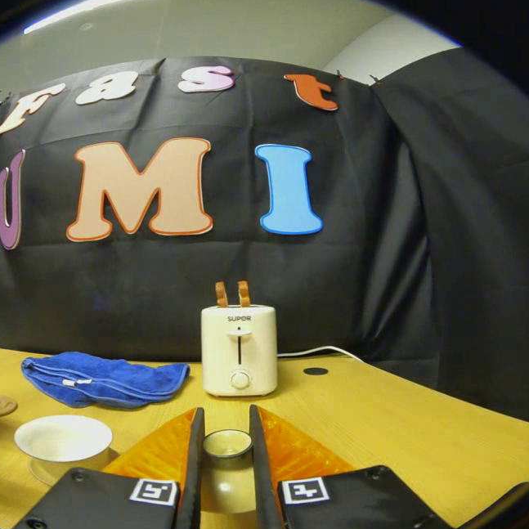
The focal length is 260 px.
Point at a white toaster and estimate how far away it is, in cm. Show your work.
Position in the image: (238, 329)
Edges: (201, 350), (276, 350)
Apparent size = 276 - 201 = 75 px
Actual size ≈ 13.5 cm
Distance = focal length × actual size / apparent size = 260 × 13.5 / 75 = 46.8 cm
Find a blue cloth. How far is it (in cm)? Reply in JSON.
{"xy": [121, 386], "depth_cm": 43.1}
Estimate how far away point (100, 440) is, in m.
0.182
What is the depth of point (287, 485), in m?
0.061
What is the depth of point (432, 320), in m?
0.621
